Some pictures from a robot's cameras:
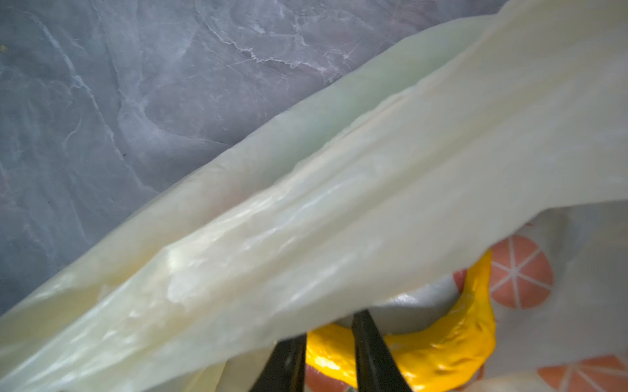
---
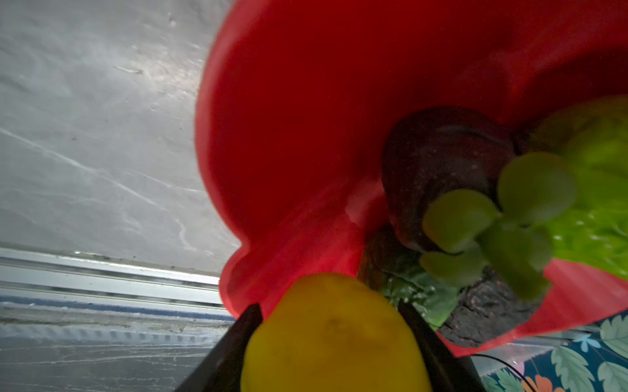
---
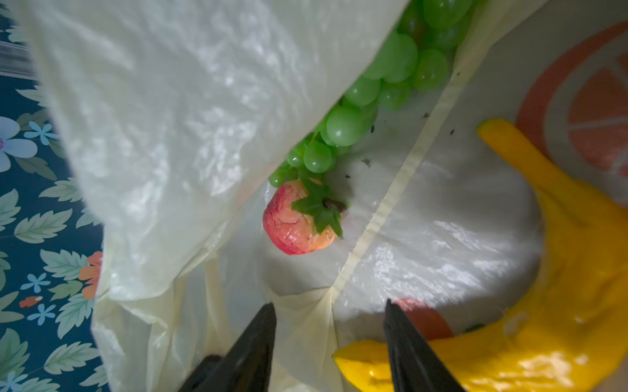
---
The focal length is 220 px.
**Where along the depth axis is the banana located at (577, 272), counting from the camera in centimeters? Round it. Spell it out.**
eight centimetres

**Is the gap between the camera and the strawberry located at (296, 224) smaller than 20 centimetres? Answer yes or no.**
yes

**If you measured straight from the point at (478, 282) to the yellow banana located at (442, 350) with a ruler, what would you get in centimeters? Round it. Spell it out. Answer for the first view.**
five centimetres

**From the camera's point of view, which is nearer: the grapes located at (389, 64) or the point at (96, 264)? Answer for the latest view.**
the grapes located at (389, 64)

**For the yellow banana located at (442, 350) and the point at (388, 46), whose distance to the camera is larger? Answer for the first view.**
the point at (388, 46)

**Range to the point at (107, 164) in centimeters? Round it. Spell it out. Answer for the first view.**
twenty-two centimetres

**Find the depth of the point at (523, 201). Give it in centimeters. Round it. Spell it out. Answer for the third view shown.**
ten centimetres

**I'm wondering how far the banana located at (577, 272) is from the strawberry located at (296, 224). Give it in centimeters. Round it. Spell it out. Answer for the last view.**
twelve centimetres

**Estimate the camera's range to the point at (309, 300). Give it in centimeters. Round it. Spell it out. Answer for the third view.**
twenty centimetres

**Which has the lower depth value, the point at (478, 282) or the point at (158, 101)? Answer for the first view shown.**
the point at (478, 282)

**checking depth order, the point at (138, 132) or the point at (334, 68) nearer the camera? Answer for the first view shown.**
the point at (334, 68)

